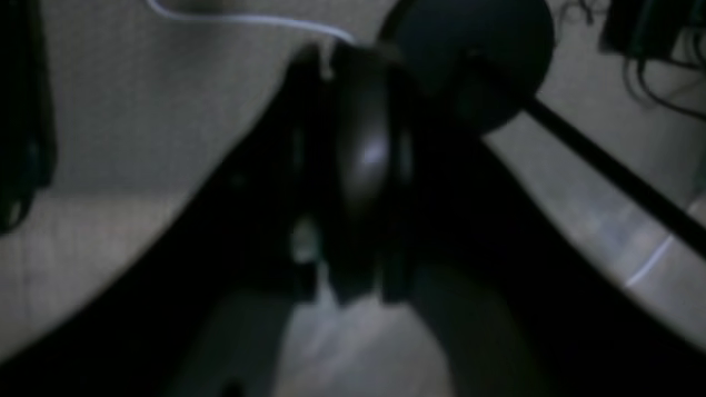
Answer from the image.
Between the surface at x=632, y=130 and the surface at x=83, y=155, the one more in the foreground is the surface at x=83, y=155.
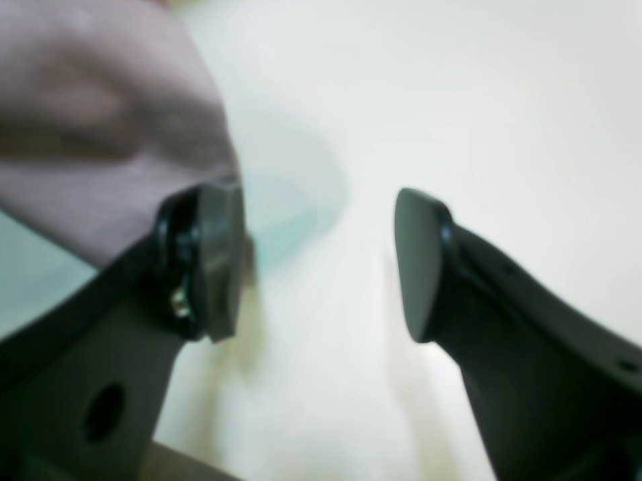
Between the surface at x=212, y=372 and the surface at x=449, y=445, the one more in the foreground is the surface at x=212, y=372.
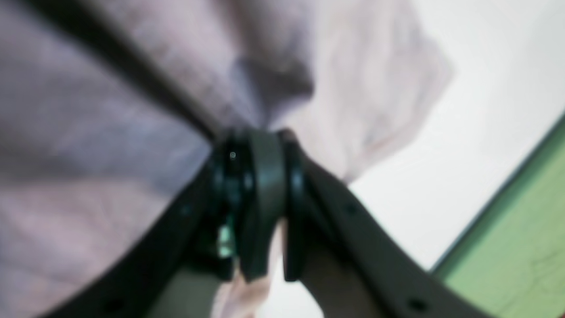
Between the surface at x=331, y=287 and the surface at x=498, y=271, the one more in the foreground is the surface at x=331, y=287.
